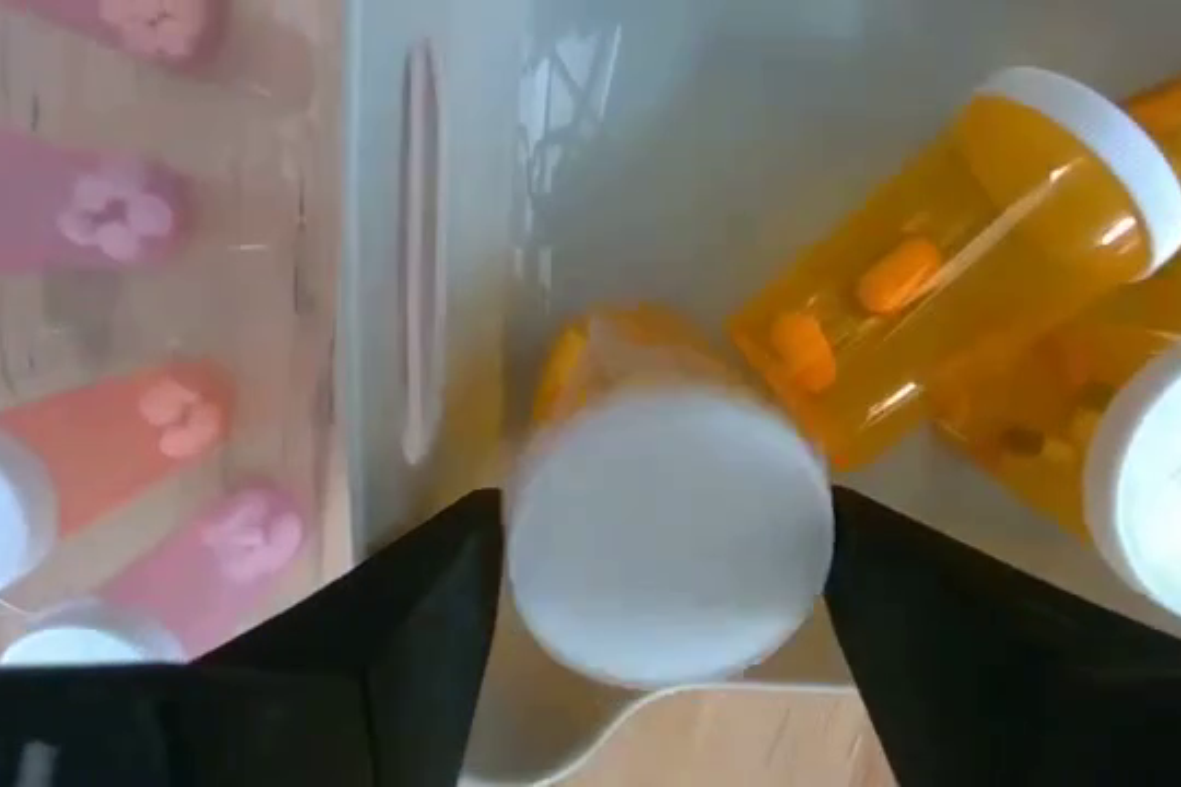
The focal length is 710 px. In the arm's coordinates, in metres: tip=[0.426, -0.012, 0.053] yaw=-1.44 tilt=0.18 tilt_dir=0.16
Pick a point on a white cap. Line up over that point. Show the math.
White cap: pixel (670, 534)
Going straight down, the gripper lands at: (670, 516)
Offset right in the picture ≈ -0.002 m
Offset up in the picture ≈ 0.004 m
Picture right, in the arm's axes = (cos(yaw), sin(yaw)) = (cos(-1.44), sin(-1.44)) = (0.130, -0.991)
Picture up, in the arm's axes = (-sin(yaw), cos(yaw)) = (0.991, 0.130)
Move = offset right × picture right + offset up × picture up = -0.002 × (0.130, -0.991) + 0.004 × (0.991, 0.130) = (0.004, 0.003) m
Target = tip + move = (0.426, -0.012) + (0.004, 0.003) = (0.430, -0.009) m
Distance to move = √(0.004² + 0.003²) = 0.005 m
Lined up before moving (within 0.02 m)? 0.005 < 0.02, so yes
